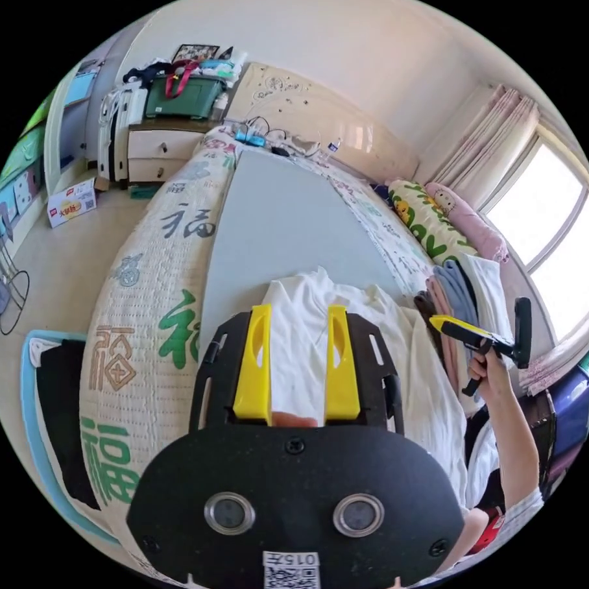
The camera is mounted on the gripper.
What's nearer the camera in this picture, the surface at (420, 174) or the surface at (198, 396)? surface at (198, 396)
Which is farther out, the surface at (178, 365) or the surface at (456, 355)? surface at (456, 355)
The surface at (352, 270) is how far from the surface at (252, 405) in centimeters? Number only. 33.3
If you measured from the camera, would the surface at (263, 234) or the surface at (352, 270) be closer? surface at (263, 234)
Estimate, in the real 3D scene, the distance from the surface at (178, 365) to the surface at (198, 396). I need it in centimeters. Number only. 11.9
